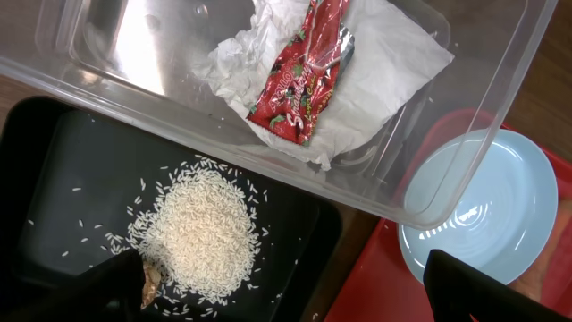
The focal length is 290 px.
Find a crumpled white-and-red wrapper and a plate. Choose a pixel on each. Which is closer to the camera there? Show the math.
Crumpled white-and-red wrapper: pixel (304, 75), depth ≈ 23.6 cm
Plate: pixel (483, 206), depth ≈ 32.0 cm
Depths: 23.6 < 32.0
Closer to the camera: crumpled white-and-red wrapper
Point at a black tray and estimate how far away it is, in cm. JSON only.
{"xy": [54, 180], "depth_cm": 25.1}
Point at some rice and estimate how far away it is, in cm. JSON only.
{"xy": [201, 236], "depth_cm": 27.7}
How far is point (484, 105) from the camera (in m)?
0.19
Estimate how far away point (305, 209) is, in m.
0.29
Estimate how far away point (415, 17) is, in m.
0.27
